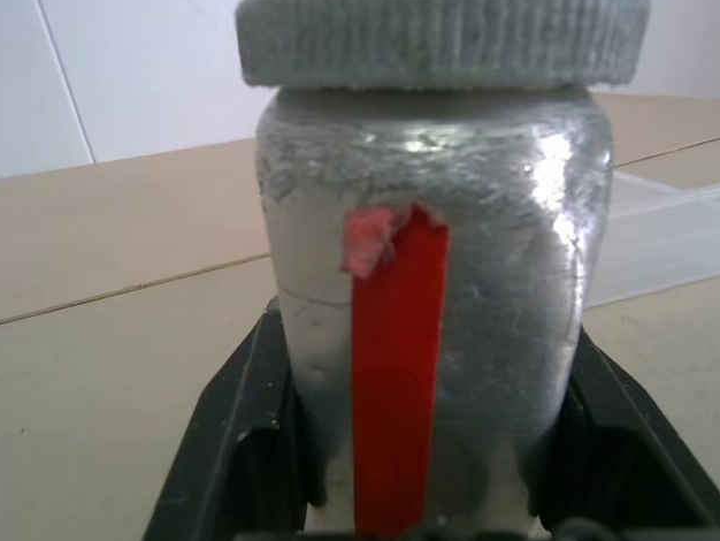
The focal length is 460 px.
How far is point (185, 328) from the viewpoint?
184 millimetres

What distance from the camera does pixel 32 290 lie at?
225 millimetres

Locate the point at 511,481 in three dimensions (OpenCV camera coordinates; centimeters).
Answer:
(2.1, 3.0, 6.3)

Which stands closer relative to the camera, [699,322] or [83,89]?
[699,322]

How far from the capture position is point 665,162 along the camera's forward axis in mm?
362

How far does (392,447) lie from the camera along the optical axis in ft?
0.184

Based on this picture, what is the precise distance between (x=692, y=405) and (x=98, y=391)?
184 millimetres

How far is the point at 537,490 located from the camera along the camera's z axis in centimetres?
6.6

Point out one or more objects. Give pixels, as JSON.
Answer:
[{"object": "red strip", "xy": [397, 373]}]

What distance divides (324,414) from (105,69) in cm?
58.6

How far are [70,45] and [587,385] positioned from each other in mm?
609

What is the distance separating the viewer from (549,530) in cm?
6.5

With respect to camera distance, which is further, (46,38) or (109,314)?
(46,38)

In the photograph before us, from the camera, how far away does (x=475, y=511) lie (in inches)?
2.51

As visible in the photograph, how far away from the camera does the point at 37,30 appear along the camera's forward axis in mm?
472

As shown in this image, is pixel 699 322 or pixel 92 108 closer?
pixel 699 322

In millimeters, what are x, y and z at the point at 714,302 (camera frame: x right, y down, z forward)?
(139, 12, 173)
